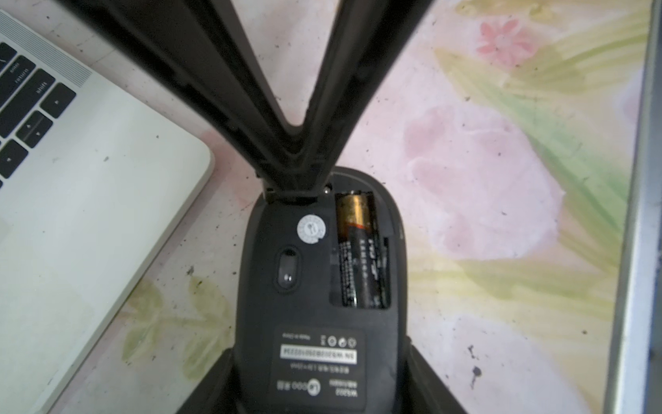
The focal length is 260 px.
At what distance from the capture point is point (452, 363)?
4.31 inches

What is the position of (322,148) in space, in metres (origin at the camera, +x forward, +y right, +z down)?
(0.071, -0.003, -0.015)

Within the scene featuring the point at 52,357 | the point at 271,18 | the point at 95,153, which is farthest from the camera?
the point at 271,18

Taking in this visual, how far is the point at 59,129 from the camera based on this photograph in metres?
0.135

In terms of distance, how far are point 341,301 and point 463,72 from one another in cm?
12.7

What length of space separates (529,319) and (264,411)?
0.109 m

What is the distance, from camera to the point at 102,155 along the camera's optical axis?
0.426 ft

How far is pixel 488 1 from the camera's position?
0.152 metres

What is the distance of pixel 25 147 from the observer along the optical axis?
0.441 ft

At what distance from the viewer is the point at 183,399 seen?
0.360ft

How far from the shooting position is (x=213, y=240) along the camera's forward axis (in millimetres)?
126

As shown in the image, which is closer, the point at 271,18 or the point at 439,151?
the point at 439,151

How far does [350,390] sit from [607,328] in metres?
0.110

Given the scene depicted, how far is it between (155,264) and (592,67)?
0.233 meters

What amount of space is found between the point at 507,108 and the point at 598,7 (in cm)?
7.5

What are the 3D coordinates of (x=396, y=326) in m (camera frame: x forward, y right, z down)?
(0.083, 0.020, 0.035)

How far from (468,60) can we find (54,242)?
224 millimetres

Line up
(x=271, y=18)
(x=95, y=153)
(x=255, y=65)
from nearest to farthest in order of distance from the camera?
(x=255, y=65)
(x=95, y=153)
(x=271, y=18)

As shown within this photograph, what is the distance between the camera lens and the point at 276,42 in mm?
153

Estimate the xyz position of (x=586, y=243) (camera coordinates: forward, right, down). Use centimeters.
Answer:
(11.9, 10.9, 1.5)

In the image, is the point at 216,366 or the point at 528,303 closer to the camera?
the point at 216,366

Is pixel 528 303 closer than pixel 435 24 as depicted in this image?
Yes

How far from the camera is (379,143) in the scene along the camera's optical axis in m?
0.135
